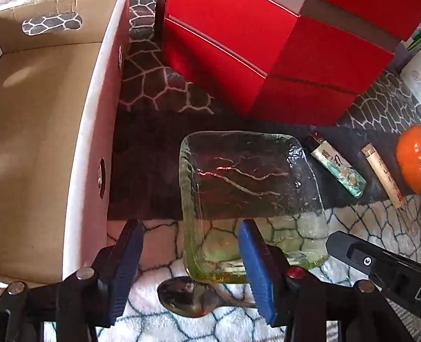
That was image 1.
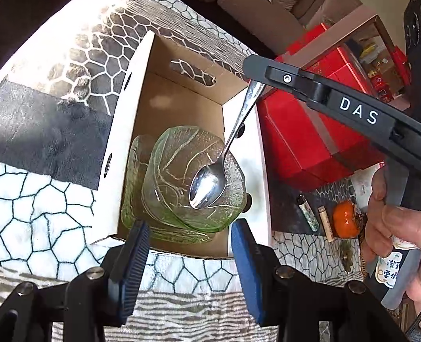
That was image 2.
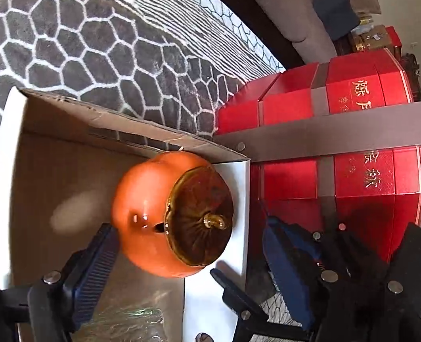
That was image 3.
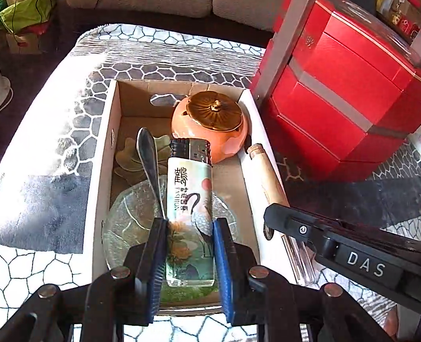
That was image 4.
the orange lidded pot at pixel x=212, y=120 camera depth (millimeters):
263
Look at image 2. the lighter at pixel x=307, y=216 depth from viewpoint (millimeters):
443
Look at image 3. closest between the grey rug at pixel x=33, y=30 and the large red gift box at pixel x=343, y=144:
grey rug
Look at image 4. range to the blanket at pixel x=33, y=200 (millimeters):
228
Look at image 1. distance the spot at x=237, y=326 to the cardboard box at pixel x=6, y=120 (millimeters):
258
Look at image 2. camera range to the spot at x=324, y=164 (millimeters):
372
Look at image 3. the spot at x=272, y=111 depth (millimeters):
240
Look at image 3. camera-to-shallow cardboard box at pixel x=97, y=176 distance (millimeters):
165
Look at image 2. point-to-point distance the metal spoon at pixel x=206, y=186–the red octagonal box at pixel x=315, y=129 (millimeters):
231
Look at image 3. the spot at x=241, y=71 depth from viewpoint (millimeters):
342
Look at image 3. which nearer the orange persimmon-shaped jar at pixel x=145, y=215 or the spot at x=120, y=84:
orange persimmon-shaped jar at pixel x=145, y=215
